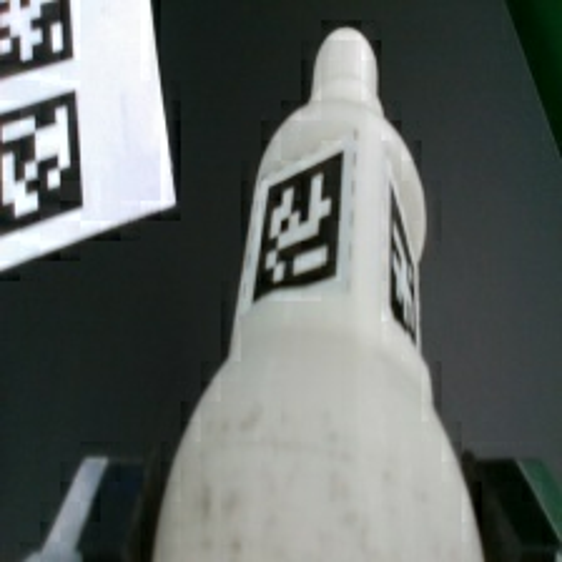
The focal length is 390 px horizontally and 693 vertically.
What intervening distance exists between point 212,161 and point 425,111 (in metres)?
0.137

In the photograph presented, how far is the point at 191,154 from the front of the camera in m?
0.235

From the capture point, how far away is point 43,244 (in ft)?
0.700

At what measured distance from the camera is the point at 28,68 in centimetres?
23.8

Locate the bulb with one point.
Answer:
[314,327]

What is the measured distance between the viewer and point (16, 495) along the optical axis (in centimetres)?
18.5

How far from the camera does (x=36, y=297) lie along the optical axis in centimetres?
20.7

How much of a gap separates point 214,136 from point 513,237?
0.183 meters

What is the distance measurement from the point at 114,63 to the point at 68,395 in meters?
0.117

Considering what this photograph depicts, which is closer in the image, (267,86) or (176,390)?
(176,390)

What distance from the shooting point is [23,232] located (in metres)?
0.214

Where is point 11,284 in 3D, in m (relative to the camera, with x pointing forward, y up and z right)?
(0.207, -0.002, -0.143)

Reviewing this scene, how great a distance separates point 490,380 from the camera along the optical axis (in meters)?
0.218

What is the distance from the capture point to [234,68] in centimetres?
25.2

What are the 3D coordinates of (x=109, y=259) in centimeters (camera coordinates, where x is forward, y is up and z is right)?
(21.6, 0.5, -9.5)

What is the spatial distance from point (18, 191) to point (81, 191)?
3.3 centimetres

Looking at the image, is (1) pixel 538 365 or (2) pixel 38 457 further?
(1) pixel 538 365

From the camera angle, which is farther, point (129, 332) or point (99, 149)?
point (99, 149)
